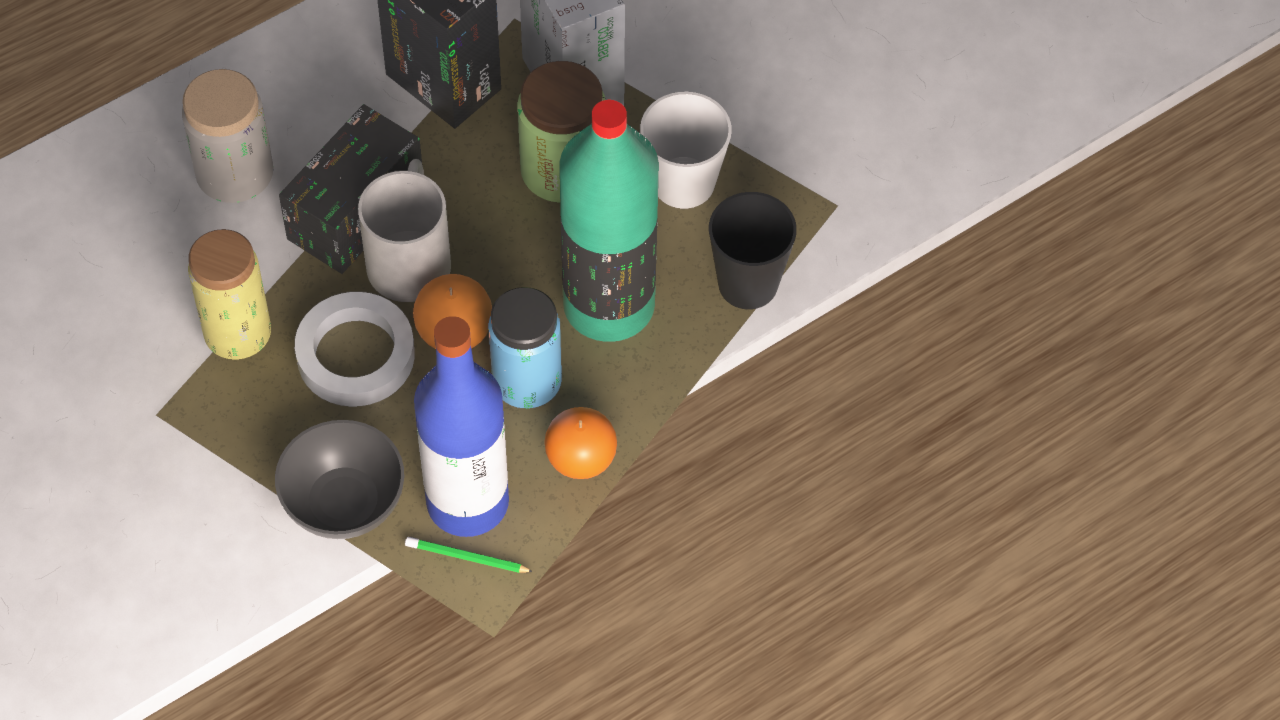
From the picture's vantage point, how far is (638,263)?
2.583 metres

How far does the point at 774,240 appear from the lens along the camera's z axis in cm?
269.1

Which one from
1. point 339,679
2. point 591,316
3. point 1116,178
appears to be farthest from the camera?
point 1116,178

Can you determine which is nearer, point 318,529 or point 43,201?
point 318,529

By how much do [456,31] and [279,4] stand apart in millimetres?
1430

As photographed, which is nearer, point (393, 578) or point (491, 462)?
point (491, 462)

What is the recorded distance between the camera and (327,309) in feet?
8.769

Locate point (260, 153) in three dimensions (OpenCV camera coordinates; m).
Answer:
(-0.363, -0.197, 2.714)

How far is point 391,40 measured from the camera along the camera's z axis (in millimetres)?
2772

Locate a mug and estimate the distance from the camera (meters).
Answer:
(404, 233), 2.740 meters

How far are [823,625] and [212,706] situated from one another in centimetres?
76.8

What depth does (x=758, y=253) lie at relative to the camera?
2720mm

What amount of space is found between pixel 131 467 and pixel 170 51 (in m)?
1.510

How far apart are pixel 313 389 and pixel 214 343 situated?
10.2cm

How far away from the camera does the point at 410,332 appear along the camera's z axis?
266.1 centimetres

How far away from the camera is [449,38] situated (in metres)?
2.680

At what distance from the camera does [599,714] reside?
351.2 centimetres

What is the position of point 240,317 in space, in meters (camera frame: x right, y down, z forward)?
(-0.367, -0.039, 2.605)
